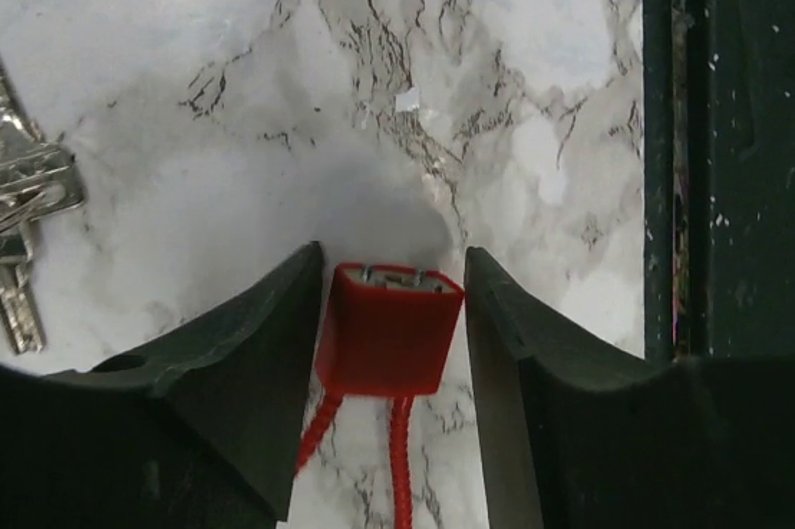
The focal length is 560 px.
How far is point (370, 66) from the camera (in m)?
0.146
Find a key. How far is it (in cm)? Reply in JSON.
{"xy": [26, 164], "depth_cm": 12.9}
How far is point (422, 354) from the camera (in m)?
0.145
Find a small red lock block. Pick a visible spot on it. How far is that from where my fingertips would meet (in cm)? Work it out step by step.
Where the fingertips would meet: at (393, 262), depth ≈ 14.9 cm
Small red lock block: at (392, 314), depth ≈ 14.0 cm
Forward = object depth − fingertip depth = 14.0 − 14.9 = -0.9 cm
Right of the fingertips ≈ 0.0 cm
Down from the fingertips ≈ 1.2 cm
Total distance = √(forward² + right² + down²) = √((-0.9)² + 0.0² + 1.2²) = 1.5 cm
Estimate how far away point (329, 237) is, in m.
0.153
